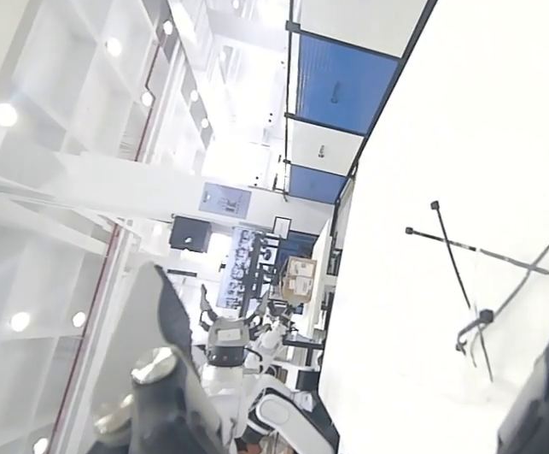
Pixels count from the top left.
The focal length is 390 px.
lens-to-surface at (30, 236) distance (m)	4.5
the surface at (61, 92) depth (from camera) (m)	4.4
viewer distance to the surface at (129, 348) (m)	0.1
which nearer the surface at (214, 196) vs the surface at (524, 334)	surface at (524, 334)
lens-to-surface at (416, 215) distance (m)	0.4
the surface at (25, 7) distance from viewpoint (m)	3.6
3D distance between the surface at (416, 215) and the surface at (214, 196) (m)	3.9
